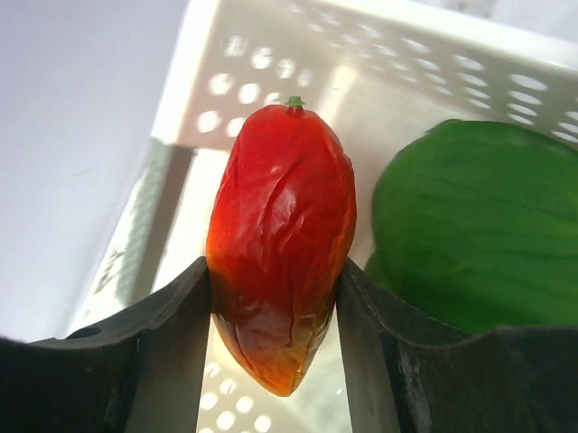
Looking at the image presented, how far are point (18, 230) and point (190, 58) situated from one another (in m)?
0.21

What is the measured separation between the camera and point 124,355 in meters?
0.07

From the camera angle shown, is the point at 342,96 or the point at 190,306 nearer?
the point at 190,306

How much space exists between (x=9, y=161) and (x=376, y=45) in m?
0.22

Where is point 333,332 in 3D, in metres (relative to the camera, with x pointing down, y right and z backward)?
(0.062, 0.023, -0.193)

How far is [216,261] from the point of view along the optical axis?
0.12 meters

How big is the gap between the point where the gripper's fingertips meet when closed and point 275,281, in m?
0.04

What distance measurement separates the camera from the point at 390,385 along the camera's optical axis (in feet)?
0.24

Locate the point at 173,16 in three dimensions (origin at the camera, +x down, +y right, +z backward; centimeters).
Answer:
(-12.6, -7.3, -21.8)

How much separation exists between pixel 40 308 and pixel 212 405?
19.2 centimetres

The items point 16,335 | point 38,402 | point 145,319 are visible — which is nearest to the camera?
point 38,402

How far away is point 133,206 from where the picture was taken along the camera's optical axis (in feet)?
0.94

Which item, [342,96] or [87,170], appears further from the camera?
[87,170]

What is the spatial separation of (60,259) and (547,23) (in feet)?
1.15

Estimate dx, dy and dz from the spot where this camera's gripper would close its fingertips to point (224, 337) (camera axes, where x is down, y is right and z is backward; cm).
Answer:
(2.5, -1.9, 1.8)

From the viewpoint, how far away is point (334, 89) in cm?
17.9

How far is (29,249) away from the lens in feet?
0.87

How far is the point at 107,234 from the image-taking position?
0.31 metres

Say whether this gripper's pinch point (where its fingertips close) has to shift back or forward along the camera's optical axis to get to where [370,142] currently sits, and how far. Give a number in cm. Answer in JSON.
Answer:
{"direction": "forward", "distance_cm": 2.3}

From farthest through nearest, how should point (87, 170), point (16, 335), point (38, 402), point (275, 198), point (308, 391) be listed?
point (16, 335) → point (87, 170) → point (308, 391) → point (275, 198) → point (38, 402)

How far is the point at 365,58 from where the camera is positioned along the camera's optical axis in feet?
0.46

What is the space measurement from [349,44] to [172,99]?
0.07 m

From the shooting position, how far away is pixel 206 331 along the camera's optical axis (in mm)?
129

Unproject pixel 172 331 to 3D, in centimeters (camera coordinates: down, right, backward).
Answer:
(3.0, -3.1, -9.2)

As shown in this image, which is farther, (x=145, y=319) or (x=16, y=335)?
(x=16, y=335)

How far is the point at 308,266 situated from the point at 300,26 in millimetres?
94

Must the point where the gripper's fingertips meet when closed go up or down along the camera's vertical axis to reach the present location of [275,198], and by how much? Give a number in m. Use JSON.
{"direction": "up", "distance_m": 0.025}
